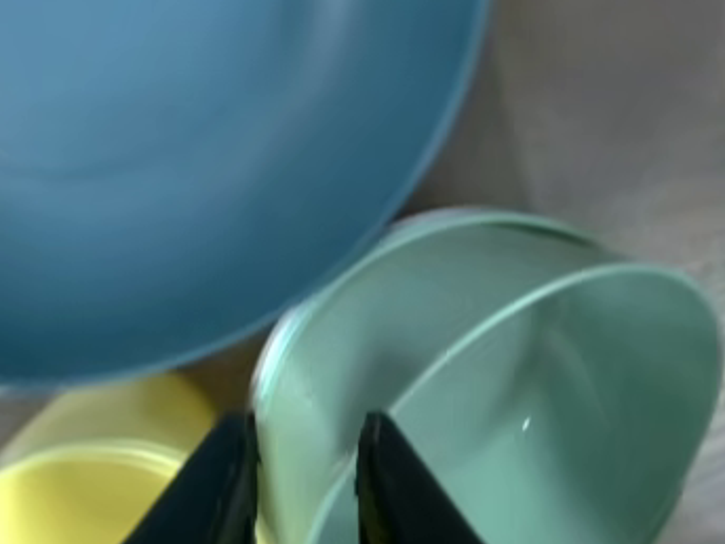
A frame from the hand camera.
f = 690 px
lateral gap from the fingertips to the yellow cup	2.8 in left.
TCP vertical move in camera frame for the yellow cup	Down.
forward distance from the jaw tips along the tool axis to the yellow cup	1.6 in.
